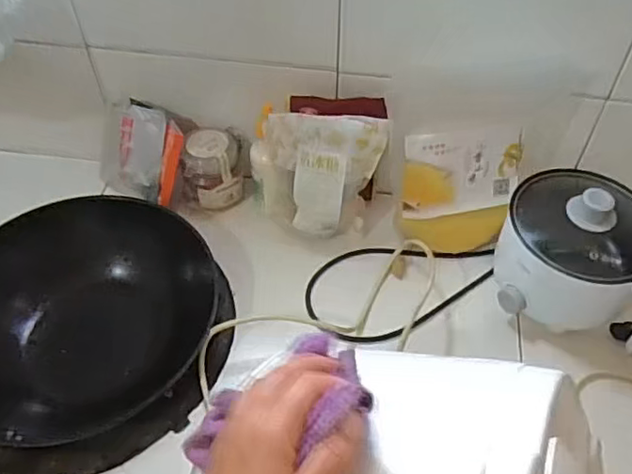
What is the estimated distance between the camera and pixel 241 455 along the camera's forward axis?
1.029 ft

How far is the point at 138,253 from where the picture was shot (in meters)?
0.727

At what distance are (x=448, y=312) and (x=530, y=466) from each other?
1.508 ft

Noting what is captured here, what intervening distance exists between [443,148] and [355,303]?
22.3 cm

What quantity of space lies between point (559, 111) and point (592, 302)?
230mm

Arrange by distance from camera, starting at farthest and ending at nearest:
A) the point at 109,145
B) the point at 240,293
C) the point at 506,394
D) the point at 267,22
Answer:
the point at 109,145 → the point at 240,293 → the point at 267,22 → the point at 506,394

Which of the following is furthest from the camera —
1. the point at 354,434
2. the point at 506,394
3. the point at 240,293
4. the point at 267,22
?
the point at 240,293

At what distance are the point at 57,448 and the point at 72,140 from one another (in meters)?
0.469

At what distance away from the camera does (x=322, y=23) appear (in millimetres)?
702

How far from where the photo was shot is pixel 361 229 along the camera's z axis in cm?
83.2

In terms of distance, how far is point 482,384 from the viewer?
1.276 ft

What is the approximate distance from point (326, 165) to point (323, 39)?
153 millimetres

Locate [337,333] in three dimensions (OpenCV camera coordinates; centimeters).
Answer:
(2.6, 11.8, 73.7)

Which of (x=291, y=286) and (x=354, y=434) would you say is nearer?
(x=354, y=434)

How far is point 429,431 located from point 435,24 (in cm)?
46.6

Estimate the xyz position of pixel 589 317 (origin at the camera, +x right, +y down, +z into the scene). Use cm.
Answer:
(32.0, 9.4, 69.4)

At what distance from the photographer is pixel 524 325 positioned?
741mm

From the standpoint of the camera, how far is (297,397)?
0.333 meters

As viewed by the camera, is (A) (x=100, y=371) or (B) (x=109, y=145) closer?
(A) (x=100, y=371)

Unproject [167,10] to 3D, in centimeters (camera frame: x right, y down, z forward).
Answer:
(-17.8, -27.2, 71.0)

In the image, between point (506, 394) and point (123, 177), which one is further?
point (123, 177)

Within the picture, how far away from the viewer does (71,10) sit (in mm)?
736

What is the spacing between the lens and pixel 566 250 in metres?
0.759
